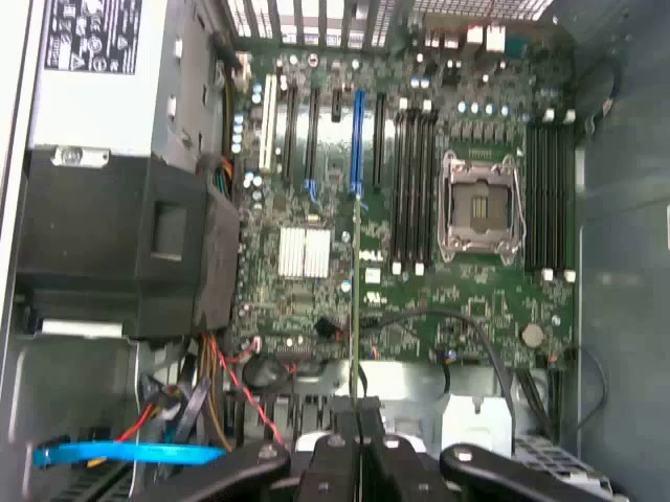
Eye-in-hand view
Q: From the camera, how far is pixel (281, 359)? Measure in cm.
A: 36.1cm
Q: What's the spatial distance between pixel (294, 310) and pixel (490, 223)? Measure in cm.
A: 20.0cm
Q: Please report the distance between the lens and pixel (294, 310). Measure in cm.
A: 36.5cm
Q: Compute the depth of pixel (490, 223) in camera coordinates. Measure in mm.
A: 388mm
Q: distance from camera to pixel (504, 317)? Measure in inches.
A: 14.6in
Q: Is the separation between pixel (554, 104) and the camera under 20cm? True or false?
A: false
